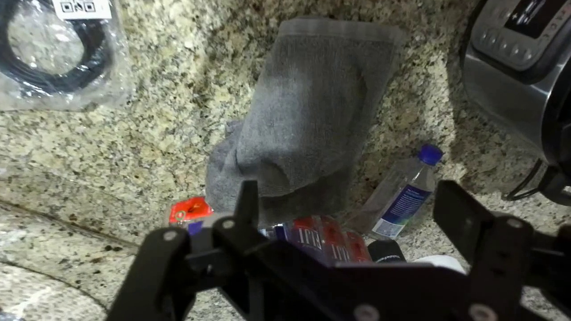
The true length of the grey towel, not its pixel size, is 11.2 inches.
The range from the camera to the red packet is 19.4 inches.
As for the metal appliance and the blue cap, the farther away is the blue cap.
